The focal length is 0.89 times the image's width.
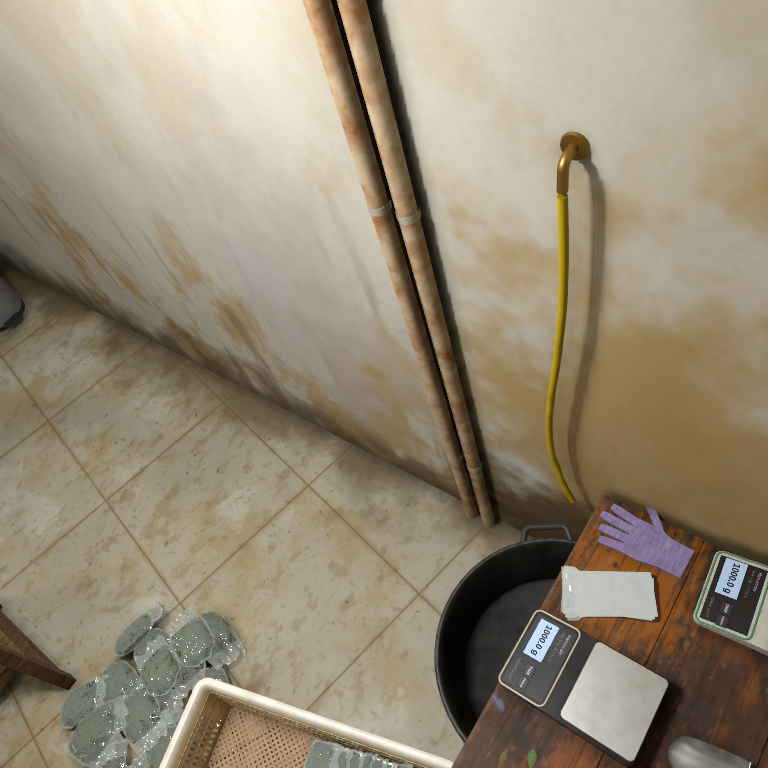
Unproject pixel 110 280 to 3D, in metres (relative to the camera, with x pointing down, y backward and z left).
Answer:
(-0.418, -2.772, 1.105)

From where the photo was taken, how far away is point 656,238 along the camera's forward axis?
962mm

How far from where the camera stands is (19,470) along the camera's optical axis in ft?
9.379

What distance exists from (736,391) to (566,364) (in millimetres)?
314

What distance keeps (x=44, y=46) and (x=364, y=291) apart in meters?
0.931

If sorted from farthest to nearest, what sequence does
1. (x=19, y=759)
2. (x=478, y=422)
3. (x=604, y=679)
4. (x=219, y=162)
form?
(x=19, y=759) > (x=478, y=422) > (x=219, y=162) > (x=604, y=679)

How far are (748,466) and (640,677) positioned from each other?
1.516 ft

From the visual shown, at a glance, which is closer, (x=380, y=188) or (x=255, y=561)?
(x=380, y=188)

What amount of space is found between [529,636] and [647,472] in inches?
16.91

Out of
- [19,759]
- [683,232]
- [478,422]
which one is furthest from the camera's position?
[19,759]

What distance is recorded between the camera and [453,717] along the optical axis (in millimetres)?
1581

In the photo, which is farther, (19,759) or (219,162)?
(19,759)

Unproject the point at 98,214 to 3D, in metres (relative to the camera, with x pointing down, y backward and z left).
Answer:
(-0.556, -2.250, 0.936)

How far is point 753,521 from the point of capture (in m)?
1.366

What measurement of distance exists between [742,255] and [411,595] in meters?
1.560

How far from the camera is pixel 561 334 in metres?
1.185

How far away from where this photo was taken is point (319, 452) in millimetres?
2560

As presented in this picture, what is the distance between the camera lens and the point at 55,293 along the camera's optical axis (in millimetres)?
3514

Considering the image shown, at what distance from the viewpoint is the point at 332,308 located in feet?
5.754

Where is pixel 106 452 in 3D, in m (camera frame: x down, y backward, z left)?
(0.280, -2.805, 1.134)

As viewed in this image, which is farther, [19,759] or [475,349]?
[19,759]

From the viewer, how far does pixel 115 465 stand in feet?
9.033

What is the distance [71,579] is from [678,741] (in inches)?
81.40
